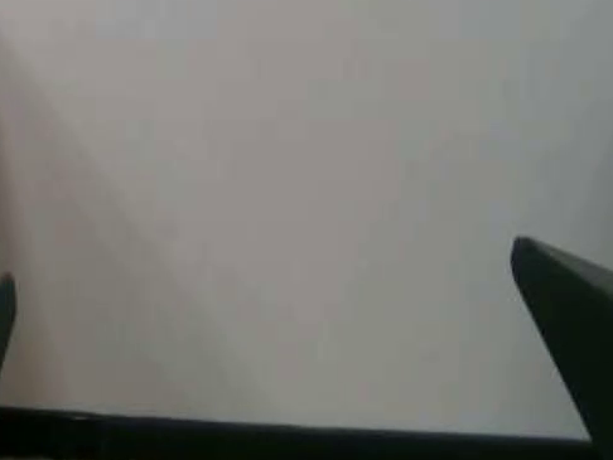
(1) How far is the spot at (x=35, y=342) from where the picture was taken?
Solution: 726 mm
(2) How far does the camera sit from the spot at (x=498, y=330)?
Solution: 843 mm
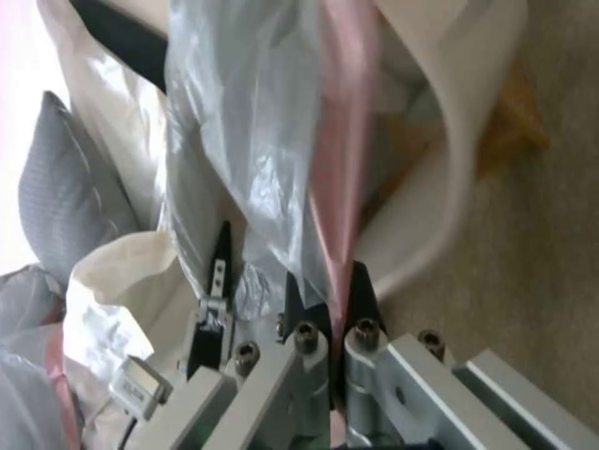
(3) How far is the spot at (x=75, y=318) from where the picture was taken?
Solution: 377 mm
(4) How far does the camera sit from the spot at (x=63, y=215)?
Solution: 592 mm
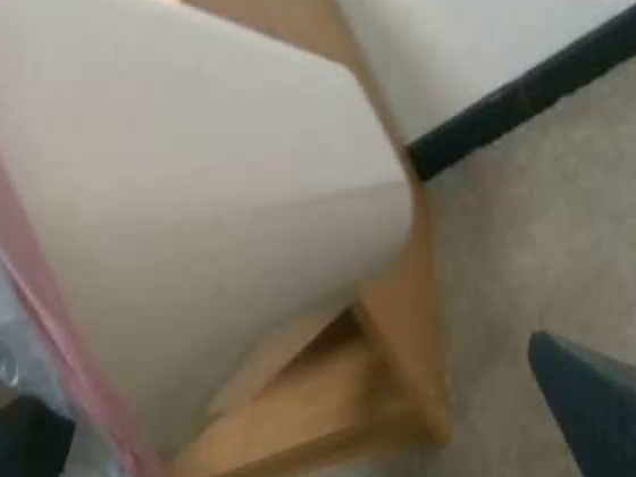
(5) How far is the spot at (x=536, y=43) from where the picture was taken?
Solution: 742 mm
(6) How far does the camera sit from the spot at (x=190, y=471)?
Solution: 710 mm
